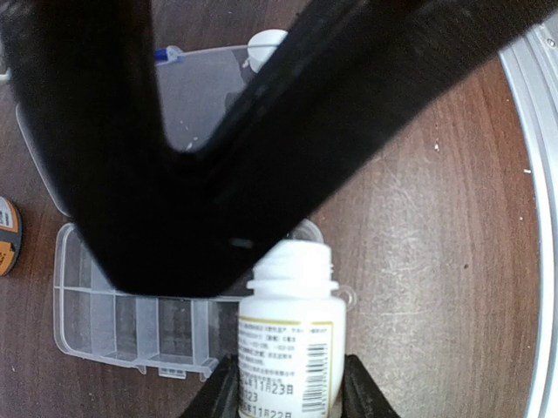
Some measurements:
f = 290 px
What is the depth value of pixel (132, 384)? 11.6 centimeters.
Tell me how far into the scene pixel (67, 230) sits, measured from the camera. 12.1 centimeters.
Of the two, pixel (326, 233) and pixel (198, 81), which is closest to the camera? Pixel (326, 233).
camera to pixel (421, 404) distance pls 11.2 centimeters.
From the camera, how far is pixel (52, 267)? 13.0 centimeters.
